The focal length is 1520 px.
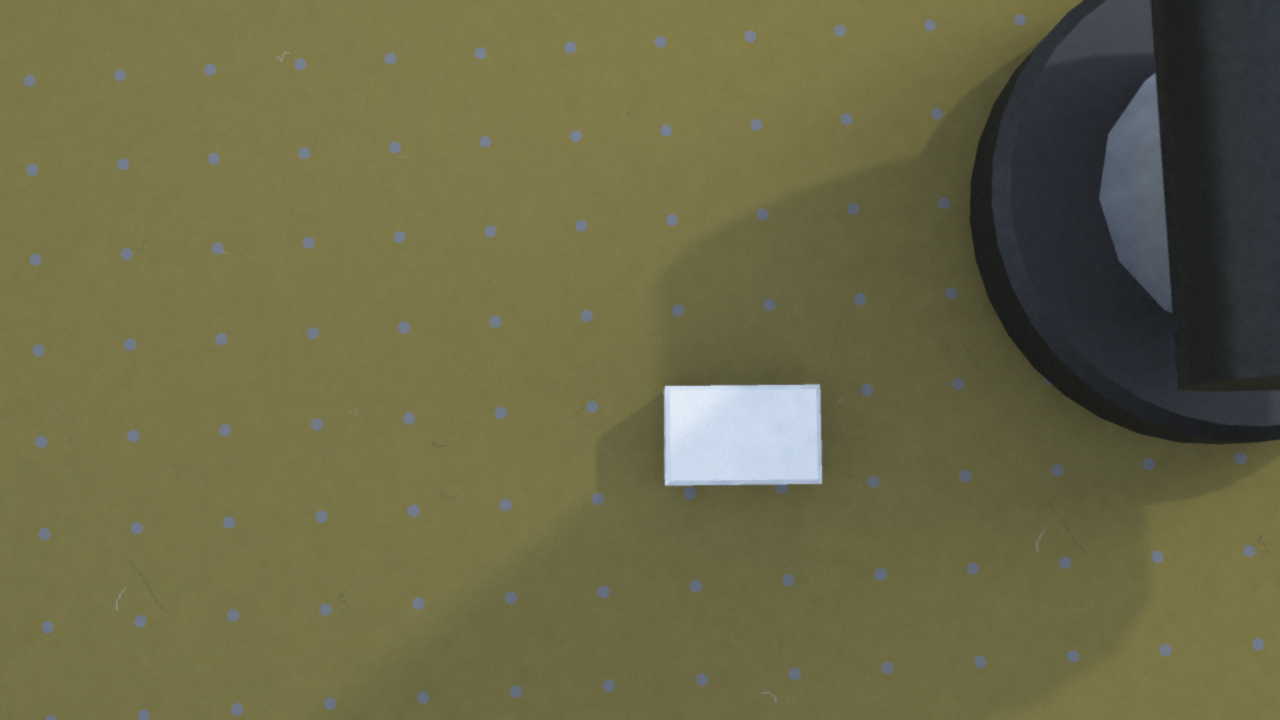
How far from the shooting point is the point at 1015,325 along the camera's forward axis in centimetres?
41.6

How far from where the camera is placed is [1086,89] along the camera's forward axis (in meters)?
0.402

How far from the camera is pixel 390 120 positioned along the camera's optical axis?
1.432ft

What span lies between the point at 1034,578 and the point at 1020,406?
48 millimetres

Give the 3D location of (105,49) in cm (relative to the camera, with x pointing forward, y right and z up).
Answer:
(43.8, -15.4, 8.9)

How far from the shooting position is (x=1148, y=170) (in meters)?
0.361

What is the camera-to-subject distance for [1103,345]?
0.396 meters

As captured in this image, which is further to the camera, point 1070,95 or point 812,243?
point 812,243

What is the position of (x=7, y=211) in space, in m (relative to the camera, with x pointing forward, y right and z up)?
(0.435, -0.181, 0.042)

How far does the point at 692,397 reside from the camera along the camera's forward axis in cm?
40.3

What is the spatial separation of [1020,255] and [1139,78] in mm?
57

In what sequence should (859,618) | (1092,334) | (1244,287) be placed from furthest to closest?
(859,618) → (1092,334) → (1244,287)

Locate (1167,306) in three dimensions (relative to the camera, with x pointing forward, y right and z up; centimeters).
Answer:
(39.3, 13.6, 1.4)

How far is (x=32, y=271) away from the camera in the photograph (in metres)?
0.433

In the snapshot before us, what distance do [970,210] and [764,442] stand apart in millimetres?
92

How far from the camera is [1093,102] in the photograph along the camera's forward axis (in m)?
0.401

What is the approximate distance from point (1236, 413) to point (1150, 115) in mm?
85

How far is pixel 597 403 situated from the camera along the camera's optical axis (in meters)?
0.430

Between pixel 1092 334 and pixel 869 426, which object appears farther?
pixel 869 426

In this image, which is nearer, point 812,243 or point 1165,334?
point 1165,334

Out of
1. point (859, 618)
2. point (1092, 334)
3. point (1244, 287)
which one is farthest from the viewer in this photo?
point (859, 618)

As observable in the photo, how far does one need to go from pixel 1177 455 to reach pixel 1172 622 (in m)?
0.047

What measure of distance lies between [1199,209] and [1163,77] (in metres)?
0.034
